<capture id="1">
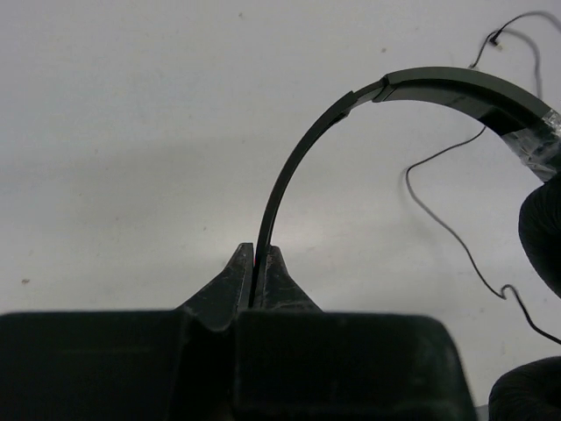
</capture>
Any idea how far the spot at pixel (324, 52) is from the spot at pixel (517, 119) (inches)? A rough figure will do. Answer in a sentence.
The straight-line distance between the spot at pixel (324, 52) and the spot at pixel (517, 119) is 15 inches.

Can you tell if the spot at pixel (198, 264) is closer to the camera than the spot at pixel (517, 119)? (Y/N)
N

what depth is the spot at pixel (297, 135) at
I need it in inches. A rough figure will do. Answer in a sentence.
The camera sees the spot at pixel (297, 135) at a depth of 17 inches.

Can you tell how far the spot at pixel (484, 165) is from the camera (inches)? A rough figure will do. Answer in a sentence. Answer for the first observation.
Seen from the camera, the spot at pixel (484, 165) lies at a depth of 19 inches.

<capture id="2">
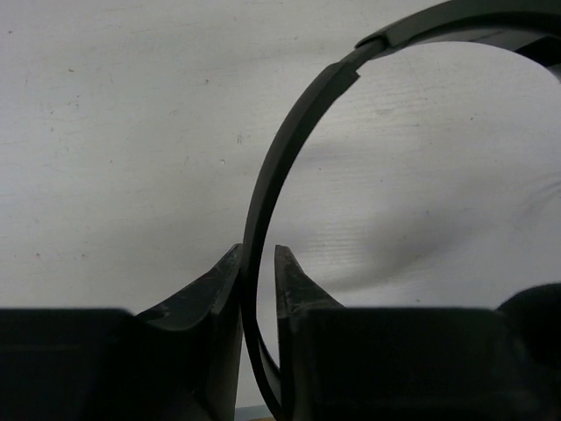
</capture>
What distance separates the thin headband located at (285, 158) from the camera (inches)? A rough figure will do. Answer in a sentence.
In this image, the depth of the thin headband located at (285, 158) is roughly 4 inches.

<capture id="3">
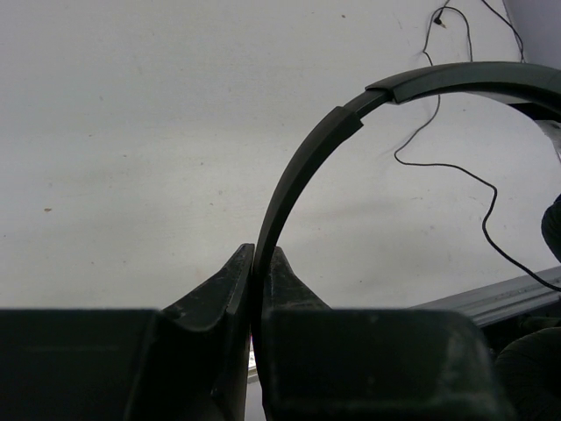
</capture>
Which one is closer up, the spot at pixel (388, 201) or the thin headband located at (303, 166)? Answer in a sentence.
Measured from the camera, the closer of the spot at pixel (388, 201) and the thin headband located at (303, 166) is the thin headband located at (303, 166).

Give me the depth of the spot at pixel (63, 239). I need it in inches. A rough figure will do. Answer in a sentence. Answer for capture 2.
The spot at pixel (63, 239) has a depth from the camera of 10 inches.

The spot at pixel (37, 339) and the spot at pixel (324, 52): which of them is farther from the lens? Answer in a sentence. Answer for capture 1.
Of the spot at pixel (37, 339) and the spot at pixel (324, 52), the camera is farther from the spot at pixel (324, 52).

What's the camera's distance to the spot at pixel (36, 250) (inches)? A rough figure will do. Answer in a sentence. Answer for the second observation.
Looking through the camera, the spot at pixel (36, 250) is about 10 inches away.

